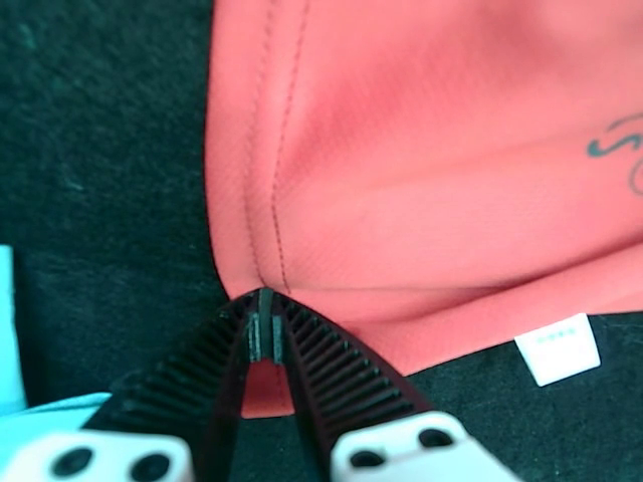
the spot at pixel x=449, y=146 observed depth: 12.7 centimetres
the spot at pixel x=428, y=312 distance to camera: 15.2 centimetres
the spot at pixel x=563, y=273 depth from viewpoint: 15.3 centimetres
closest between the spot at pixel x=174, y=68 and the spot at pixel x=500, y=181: the spot at pixel x=174, y=68
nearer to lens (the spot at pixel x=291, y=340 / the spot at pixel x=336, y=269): the spot at pixel x=291, y=340
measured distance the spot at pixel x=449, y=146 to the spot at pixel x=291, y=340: 6.9 centimetres
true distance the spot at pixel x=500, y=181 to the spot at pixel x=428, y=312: 4.8 centimetres
